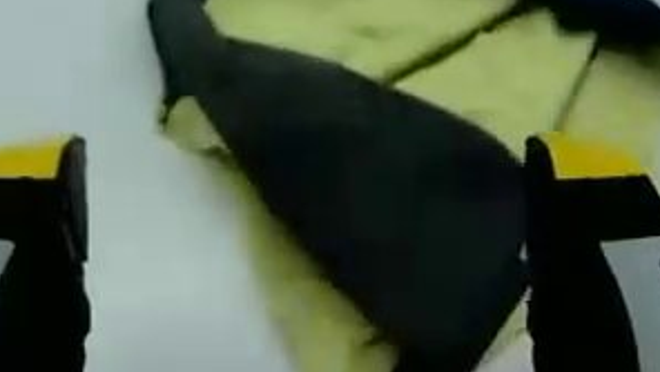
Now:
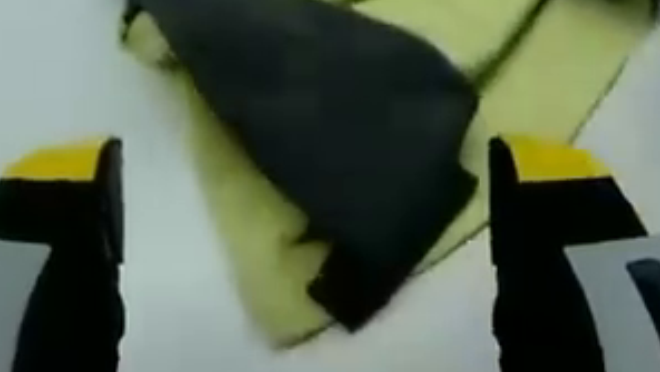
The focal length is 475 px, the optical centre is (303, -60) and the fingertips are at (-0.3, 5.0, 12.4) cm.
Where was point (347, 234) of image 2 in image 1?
[414, 336]
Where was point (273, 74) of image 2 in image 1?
[327, 163]
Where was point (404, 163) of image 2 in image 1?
[468, 262]
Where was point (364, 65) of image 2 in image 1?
[418, 153]
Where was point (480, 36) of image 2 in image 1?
[530, 116]
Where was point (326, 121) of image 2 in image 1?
[385, 215]
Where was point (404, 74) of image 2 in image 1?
[460, 164]
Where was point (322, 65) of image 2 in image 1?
[375, 153]
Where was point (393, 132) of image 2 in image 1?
[453, 228]
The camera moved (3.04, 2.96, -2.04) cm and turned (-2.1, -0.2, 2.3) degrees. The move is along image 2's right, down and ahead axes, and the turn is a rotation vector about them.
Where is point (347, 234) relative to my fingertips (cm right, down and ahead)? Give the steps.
In image 1: (414, 336)
Lens distortion: too large to triangulate
Depth by eye: about 14.1 cm
Right of the camera: about 1.6 cm
Down from the camera: about 10.2 cm
From the fingertips = (right, down, depth) - fingertips = (1.6, 10.2, 14.1) - (-0.3, 5.0, 12.4) = (1.9, 5.2, 1.7) cm
Would closing now pinch that exact spot? no
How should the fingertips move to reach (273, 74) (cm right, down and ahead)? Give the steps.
In image 1: (327, 163)
Lens distortion: too large to triangulate
Depth by eye: about 19.2 cm
Right of the camera: about -1.2 cm
Down from the camera: about 5.6 cm
From the fingertips = (right, down, depth) - fingertips = (-1.2, 5.6, 19.2) - (-0.3, 5.0, 12.4) = (-0.9, 0.6, 6.8) cm
Would closing now pinch that exact spot? no
